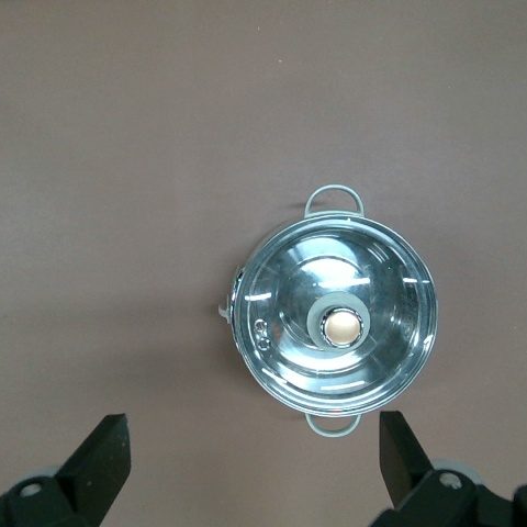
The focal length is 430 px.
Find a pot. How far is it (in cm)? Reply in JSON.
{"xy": [340, 318], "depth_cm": 45.2}
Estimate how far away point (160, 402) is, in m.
0.640
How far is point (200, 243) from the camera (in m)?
0.625
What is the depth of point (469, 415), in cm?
64.8
